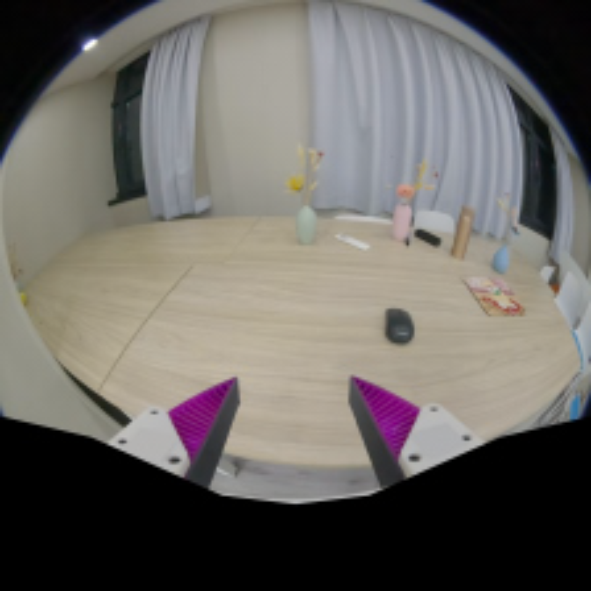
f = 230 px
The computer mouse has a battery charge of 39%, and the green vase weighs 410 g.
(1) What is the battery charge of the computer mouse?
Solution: 39%
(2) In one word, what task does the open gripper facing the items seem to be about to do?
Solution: Grasping
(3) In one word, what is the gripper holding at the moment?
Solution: Nothing
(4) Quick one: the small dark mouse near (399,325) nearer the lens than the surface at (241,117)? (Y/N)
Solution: Y
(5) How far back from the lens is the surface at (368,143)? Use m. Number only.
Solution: 1.069
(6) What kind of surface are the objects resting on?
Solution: A light wooden table
